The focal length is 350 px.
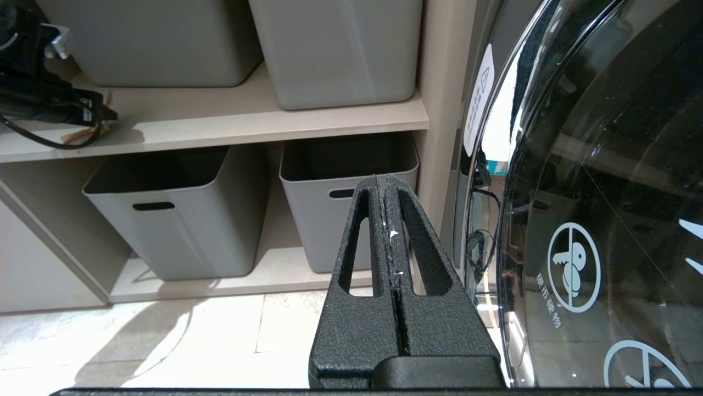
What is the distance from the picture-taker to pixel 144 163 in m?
0.783

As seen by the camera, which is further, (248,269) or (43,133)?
(248,269)

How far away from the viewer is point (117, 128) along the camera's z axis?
58.6cm

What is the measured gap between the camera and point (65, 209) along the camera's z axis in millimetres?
695

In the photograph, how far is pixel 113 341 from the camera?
0.771 metres

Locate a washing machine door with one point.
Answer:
[604, 193]

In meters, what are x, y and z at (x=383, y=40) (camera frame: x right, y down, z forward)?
(0.045, -0.224, 0.505)

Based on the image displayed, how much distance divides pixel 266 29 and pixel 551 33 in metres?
0.394

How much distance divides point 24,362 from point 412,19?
1.023 metres

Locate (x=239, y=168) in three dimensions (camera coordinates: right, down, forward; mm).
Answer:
(-241, -64, 763)

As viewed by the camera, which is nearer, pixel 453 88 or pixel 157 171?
pixel 453 88

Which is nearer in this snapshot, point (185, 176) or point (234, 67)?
point (234, 67)

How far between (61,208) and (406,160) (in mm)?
679

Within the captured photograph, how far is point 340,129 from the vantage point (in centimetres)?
54.8

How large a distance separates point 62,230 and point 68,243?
0.099 feet

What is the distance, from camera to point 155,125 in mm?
587

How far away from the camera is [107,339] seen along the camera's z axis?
0.776 meters

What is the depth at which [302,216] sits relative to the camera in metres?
0.691
